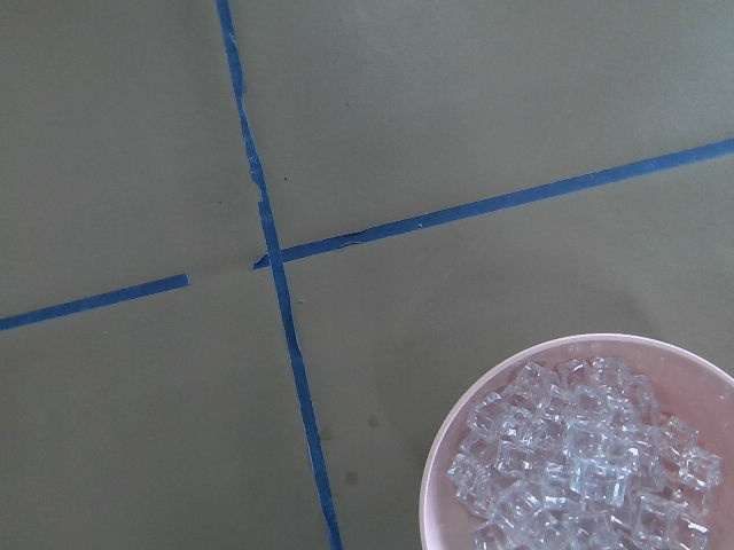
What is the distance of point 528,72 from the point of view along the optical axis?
0.395m

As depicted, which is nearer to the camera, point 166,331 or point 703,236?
point 703,236

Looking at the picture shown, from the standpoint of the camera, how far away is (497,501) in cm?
34.4

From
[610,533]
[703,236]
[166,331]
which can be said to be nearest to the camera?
[610,533]

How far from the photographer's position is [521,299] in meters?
0.390

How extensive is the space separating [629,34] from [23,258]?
503 mm

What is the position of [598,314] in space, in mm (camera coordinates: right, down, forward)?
(166, 30, 383)

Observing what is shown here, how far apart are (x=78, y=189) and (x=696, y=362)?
452 mm

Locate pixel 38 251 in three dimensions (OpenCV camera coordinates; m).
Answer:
(-0.270, -0.018, 0.432)

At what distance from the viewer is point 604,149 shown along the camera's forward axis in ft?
1.271

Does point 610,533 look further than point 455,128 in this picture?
No

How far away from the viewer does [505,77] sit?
39.7cm

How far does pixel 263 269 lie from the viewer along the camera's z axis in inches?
16.21

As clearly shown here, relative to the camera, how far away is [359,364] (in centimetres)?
40.1

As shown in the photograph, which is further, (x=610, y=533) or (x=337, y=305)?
(x=337, y=305)

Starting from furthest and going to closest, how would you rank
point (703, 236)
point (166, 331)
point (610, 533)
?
point (166, 331) > point (703, 236) > point (610, 533)

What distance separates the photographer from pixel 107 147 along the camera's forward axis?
0.429 meters

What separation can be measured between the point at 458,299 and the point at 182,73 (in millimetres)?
282

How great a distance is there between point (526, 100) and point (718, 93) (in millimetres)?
135

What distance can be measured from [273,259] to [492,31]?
240 millimetres

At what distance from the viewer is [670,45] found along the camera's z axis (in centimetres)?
38.4

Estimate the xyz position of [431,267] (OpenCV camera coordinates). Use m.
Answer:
(0.048, -0.004, 0.398)

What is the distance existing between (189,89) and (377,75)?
15.1cm
